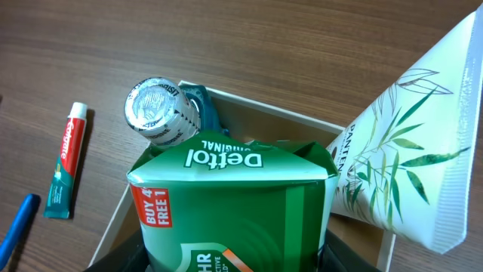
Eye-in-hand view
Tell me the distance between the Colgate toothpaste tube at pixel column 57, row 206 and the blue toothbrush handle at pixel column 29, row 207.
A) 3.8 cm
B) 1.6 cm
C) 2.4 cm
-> A)
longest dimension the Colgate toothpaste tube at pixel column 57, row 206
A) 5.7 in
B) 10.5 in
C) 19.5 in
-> A)
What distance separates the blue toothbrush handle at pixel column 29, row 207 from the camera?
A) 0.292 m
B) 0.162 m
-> A)
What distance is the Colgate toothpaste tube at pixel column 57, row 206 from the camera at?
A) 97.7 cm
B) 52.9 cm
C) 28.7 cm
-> C)
